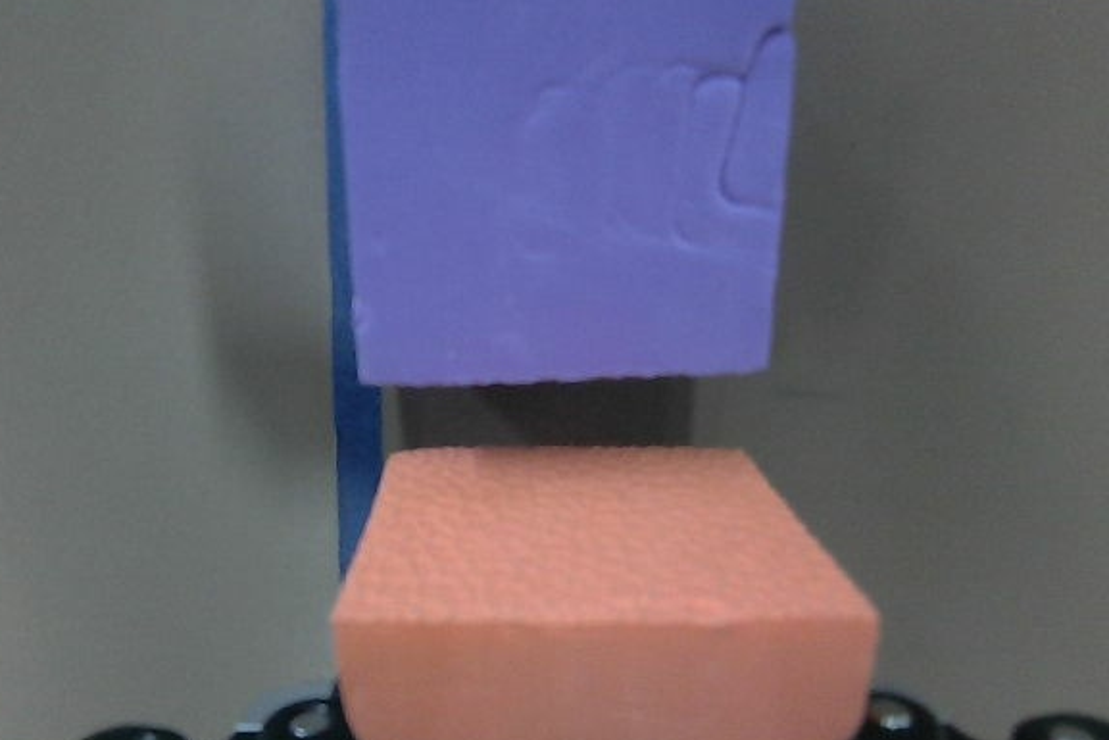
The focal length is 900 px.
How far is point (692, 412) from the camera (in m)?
0.190
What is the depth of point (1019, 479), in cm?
19.8
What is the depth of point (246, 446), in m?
0.189
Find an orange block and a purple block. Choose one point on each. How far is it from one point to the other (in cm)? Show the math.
Orange block: pixel (606, 656), depth ≈ 9.8 cm
Purple block: pixel (564, 122), depth ≈ 10.5 cm
Offset across the image ≈ 6.1 cm
Depth offset = 10.5 - 9.8 = 0.7 cm
Distance = √(offset across the image² + depth offset²) = √(6.1² + 0.7²) = 6.1 cm
